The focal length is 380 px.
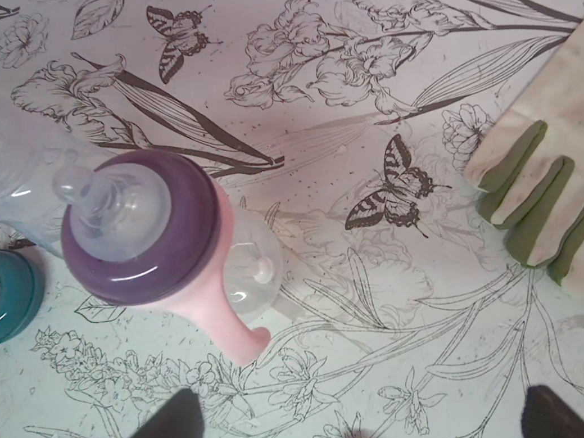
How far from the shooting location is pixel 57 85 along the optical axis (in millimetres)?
410

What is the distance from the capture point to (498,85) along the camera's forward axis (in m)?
0.32

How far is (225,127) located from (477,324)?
0.26 meters

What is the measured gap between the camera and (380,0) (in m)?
0.37

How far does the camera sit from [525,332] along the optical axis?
25.6 cm

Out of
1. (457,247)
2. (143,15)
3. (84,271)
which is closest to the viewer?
(84,271)

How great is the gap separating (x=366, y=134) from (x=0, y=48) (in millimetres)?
386

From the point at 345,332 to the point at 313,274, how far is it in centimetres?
4.8

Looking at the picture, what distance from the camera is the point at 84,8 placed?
1.434ft

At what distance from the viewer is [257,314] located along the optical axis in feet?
0.99

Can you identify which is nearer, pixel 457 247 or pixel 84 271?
pixel 84 271

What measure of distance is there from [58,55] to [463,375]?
46.7cm

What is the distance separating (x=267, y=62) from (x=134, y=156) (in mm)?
224

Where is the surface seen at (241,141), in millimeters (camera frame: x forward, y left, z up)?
(352, 42, 65)

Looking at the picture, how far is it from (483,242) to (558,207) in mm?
63

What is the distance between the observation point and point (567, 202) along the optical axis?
26.3 cm

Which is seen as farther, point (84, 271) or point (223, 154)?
point (223, 154)

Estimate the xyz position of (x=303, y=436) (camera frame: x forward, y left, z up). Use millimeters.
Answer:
(272, -10, -139)

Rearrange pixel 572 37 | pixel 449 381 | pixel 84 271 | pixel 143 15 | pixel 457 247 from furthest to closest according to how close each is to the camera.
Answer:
1. pixel 143 15
2. pixel 572 37
3. pixel 457 247
4. pixel 449 381
5. pixel 84 271

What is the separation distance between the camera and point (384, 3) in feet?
1.20

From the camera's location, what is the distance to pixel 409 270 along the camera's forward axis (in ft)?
0.94

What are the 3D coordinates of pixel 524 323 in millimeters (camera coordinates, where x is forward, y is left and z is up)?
(257, -171, -72)

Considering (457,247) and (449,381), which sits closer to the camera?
(449,381)
